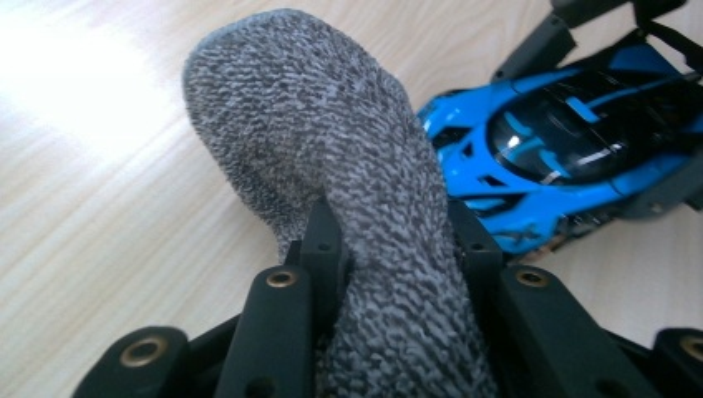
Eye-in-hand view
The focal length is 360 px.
* **depth of the spot at (183, 38) (inches):** 10
* **the grey knitted sock at (330, 141) depth (from camera) (inches):** 3
* **the car at (562, 141) depth value (inches):** 5
* **the spot at (466, 266) depth (from camera) (inches):** 3
* **the spot at (528, 87) z-depth (inches):** 6
* **camera-to-spot at (85, 126) distance (inches):** 8
